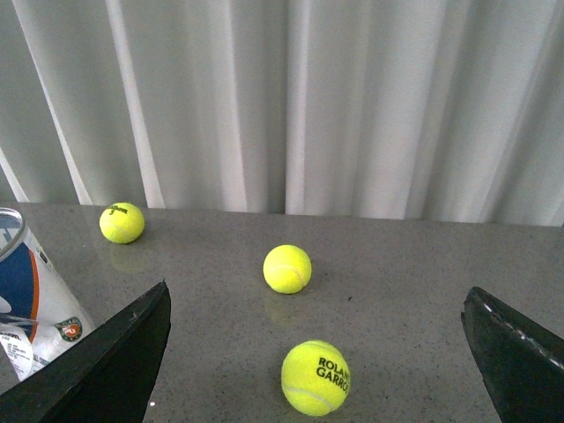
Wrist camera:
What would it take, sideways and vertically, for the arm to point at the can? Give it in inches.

7.4 inches to the left; 5.1 inches down.

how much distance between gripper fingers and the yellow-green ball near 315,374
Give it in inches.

10.0 inches.

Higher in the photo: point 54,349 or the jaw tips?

The jaw tips.

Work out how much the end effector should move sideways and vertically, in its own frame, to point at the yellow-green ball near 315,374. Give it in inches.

0.9 inches to the right; 8.6 inches down.

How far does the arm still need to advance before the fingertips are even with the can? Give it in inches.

4.3 inches.

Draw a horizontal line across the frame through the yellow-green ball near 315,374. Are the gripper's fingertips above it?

Yes.

